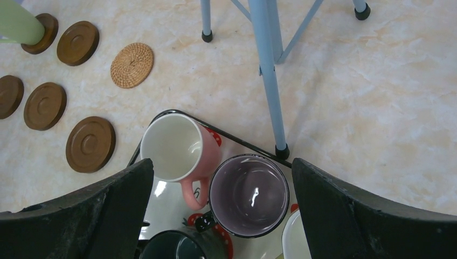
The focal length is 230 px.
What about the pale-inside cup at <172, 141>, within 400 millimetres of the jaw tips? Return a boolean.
True
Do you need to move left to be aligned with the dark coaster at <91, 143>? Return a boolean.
True
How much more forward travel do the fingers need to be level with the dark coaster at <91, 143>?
That'd be 7.4 inches.
